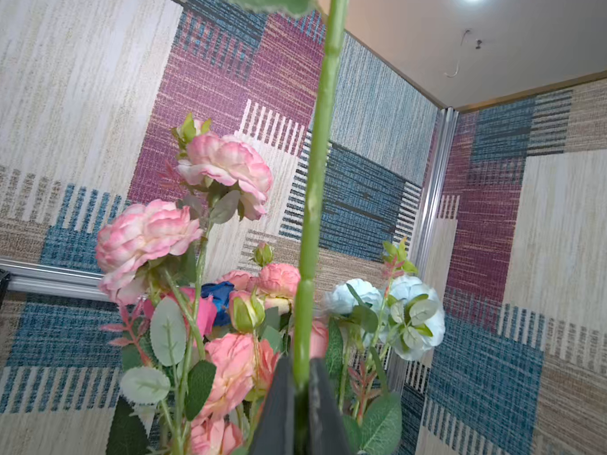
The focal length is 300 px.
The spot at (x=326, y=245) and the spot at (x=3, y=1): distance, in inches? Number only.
24.1
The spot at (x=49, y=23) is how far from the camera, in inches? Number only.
15.2
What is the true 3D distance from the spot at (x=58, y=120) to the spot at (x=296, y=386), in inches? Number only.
19.9
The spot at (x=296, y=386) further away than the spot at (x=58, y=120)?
nope
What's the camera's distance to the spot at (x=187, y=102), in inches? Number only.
19.1
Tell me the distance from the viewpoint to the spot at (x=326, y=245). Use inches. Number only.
26.4
